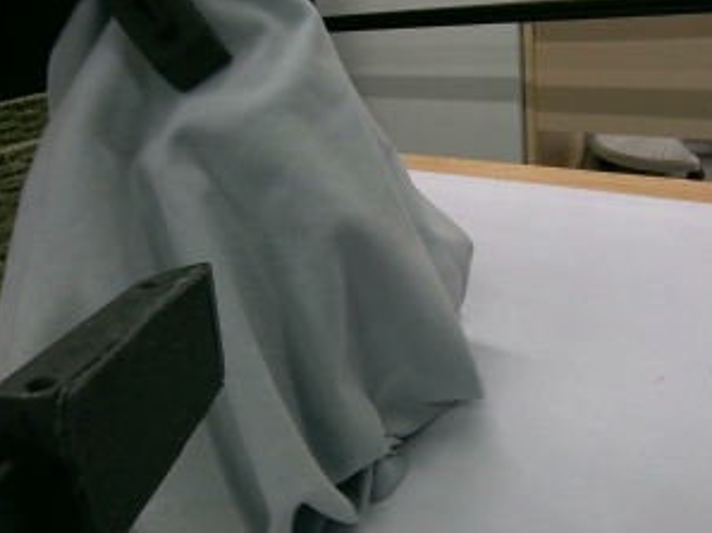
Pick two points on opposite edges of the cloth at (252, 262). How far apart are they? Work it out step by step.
True size: about 16.3 cm
Edge pixels: (22, 205), (456, 313)
Size in pixels = sqrt((456 - 22)^2 + (313 - 205)^2) = 447 px
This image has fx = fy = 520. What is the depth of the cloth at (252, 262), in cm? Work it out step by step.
Depth = focal length * true size / size in pixels = 520 * 16.3 / 447 = 19.0 cm
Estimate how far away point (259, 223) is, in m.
0.19
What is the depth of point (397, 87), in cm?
172.6
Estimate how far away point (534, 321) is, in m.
0.32
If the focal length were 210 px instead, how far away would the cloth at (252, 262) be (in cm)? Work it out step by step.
Depth = focal length * true size / size in pixels = 210 * 16.3 / 447 = 7.7 cm
